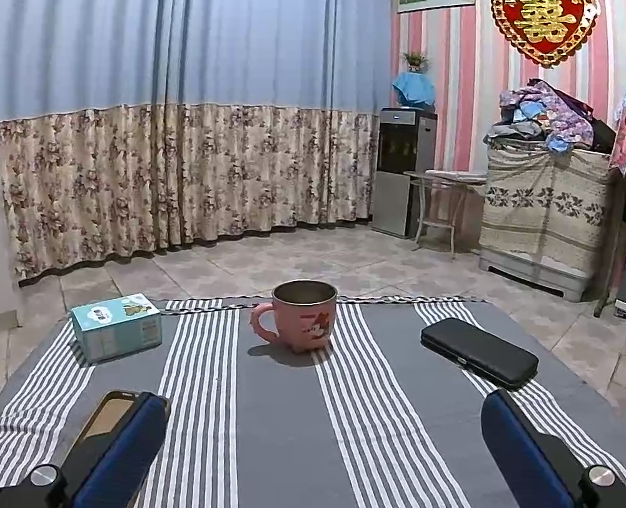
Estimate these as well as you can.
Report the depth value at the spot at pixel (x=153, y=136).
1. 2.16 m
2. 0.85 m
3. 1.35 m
1
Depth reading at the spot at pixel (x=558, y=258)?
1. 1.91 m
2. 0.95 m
1
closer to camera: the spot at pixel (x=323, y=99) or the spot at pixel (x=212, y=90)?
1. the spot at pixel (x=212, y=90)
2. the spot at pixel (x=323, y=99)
1
